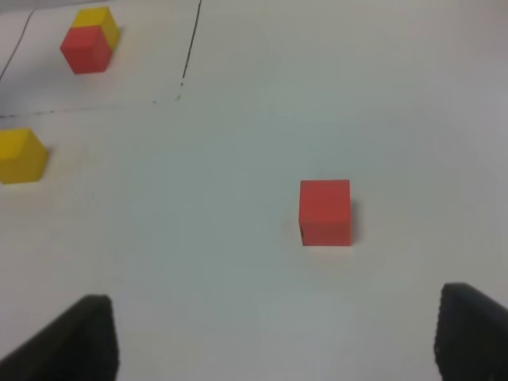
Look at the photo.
1. The yellow block near (20, 155), the red block near (325, 211): which is nearer to the fingertips?
red block
